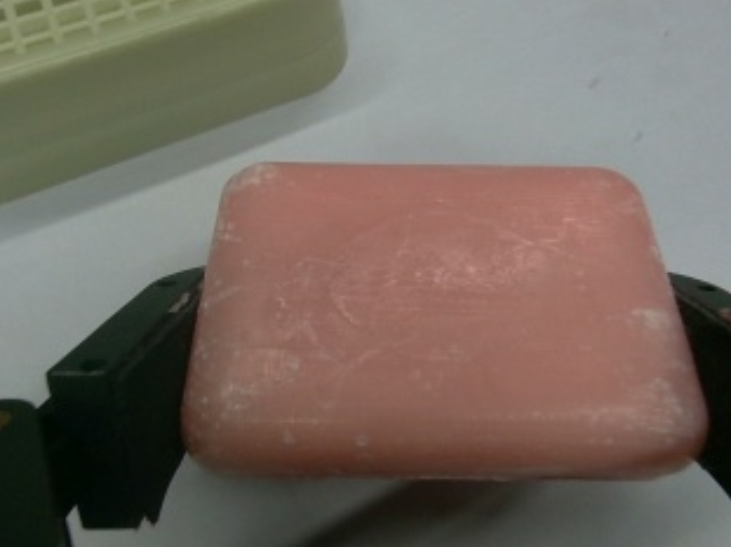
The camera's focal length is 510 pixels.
**Question:** If the pale green soap dish at (45,78) were shoved to the right across the picture, would it head toward the middle or the edge?
**Answer:** the middle

**Question:** Suppose another picture is butted against this photo's right edge. Is the pale green soap dish at (45,78) nearer that shared border than the opposite edge?
**Answer:** no

